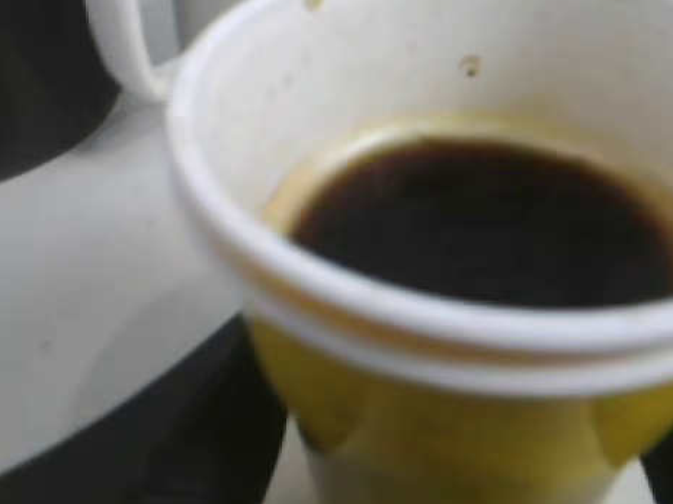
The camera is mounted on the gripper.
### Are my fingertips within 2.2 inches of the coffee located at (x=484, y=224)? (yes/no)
yes

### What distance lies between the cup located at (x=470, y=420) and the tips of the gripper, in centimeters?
roughly 6 centimeters

